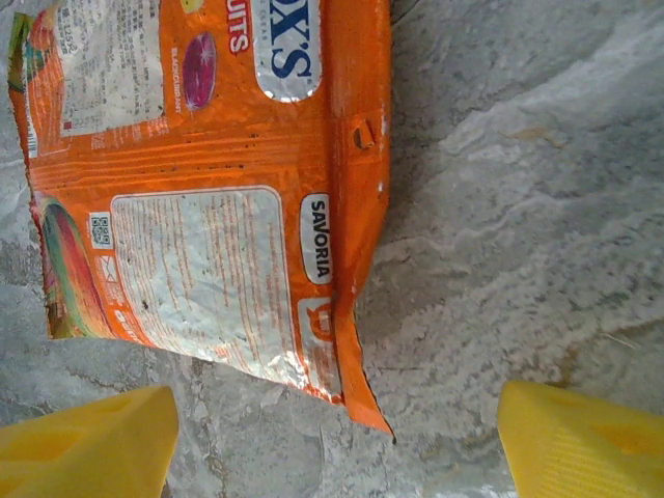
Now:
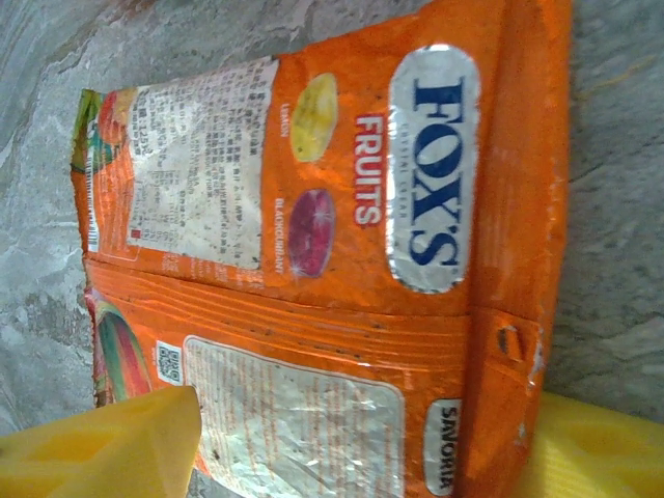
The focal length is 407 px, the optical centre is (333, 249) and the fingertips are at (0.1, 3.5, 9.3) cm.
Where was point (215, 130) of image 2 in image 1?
[123, 6]
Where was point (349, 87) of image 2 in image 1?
out of view
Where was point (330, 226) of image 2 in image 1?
[213, 61]
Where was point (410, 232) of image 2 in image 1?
[271, 51]
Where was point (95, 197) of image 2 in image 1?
[31, 104]
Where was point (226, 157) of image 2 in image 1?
[133, 26]
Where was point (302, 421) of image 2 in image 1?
[206, 240]
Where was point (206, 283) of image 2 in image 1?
[126, 146]
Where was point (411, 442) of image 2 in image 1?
[290, 236]
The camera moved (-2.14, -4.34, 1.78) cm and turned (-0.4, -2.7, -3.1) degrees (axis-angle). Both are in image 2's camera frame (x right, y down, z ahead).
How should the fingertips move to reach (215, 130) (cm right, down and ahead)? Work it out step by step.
Same point in image 1: (123, 6)
Lens distortion: small
With the camera's turn undone = (123, 6) rotated by (0.4, 2.7, 3.1) degrees = (159, -3)
Disparity in y = -3 - 130 = -133 px
Pixels from centre = -3 - 249 = -252 px
Depth = (focal length · move down - pixels from centre · move ahead) / disparity = (407 · (-4.34) - (-252) · 1.78) / (-133) = (-1766.38 - (-448.56)) / (-133) = -1317.82 / (-133) = 9.9 cm
Right of the camera = (x - centre x) · depth / focal length = (215 - 333) · 9.9 / 407 = -2.9 cm
Down from the camera = (y - centre y) · depth / focal length = (130 - 249) · 9.9 / 407 = -2.9 cm
Offset = (right, down, depth) - fingertips = (-2.9, -2.9, 9.9) - (0.1, 3.5, 9.3) = (-3.0, -6.4, 0.6) cm
Would closing now pinch that exact spot? no
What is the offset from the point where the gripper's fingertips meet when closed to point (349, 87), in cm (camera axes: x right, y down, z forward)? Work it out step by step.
Same point in image 1: out of view, so can't triangulate
Depth ≈ 7.7 cm
Right of the camera = (x - centre x) · depth / focal length = (349 - 333) · 7.7 / 407 = 0.3 cm
Down from the camera = (y - centre y) · depth / focal length = (87 - 249) · 7.7 / 407 = -3.1 cm
Offset = (right, down, depth) - fingertips = (0.3, -3.1, 7.7) - (0.1, 3.5, 9.3) = (0.2, -6.6, -1.6) cm
Would closing now pinch that exact spot? no
